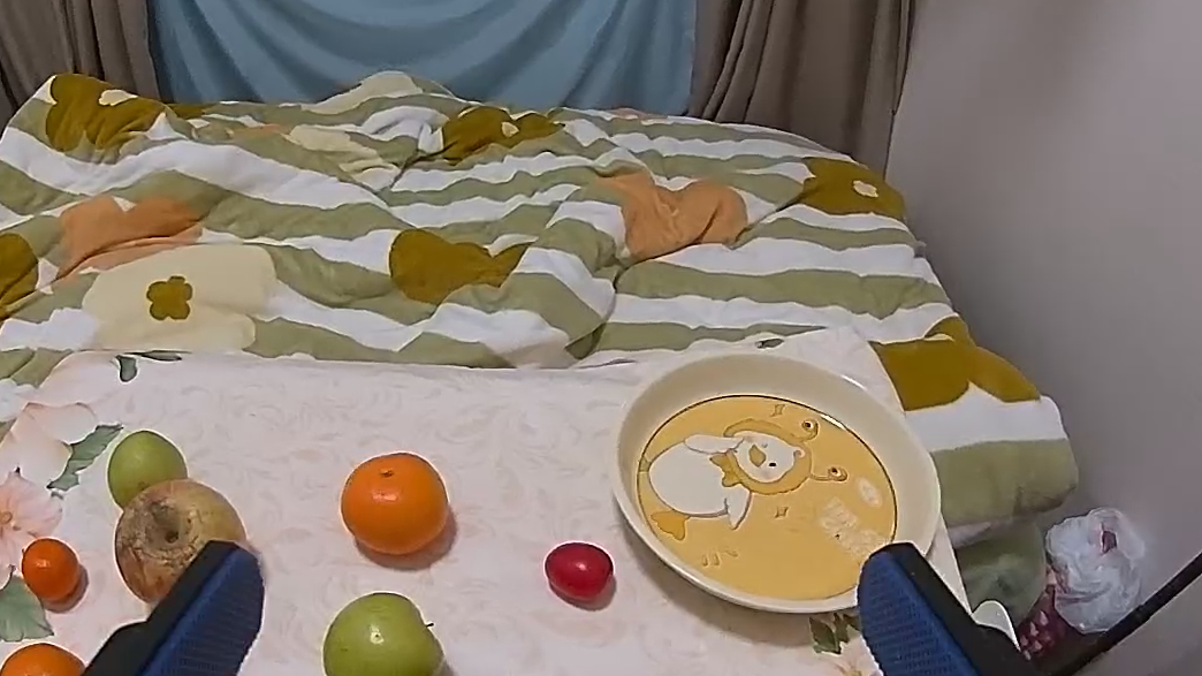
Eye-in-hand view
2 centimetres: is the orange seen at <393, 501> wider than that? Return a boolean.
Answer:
true
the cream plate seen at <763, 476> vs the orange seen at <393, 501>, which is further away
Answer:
the cream plate
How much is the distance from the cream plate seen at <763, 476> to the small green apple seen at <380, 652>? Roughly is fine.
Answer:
25 centimetres
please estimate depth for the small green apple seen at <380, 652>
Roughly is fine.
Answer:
28 centimetres
